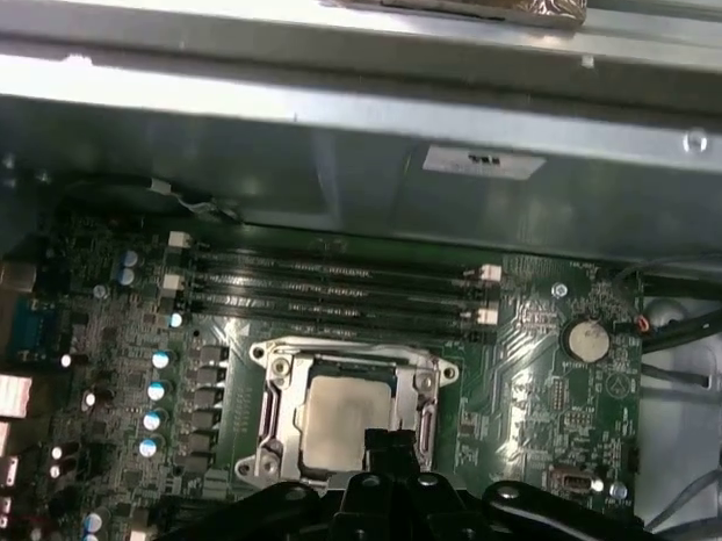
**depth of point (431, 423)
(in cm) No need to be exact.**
The depth is 22 centimetres.

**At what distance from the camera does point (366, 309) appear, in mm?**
It's 227 millimetres away.

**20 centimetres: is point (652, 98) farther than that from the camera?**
no

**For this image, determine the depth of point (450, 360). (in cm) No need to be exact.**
Roughly 23 centimetres.

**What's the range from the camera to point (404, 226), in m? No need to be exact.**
Somewhere near 0.21 metres.

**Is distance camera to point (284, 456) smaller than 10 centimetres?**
no

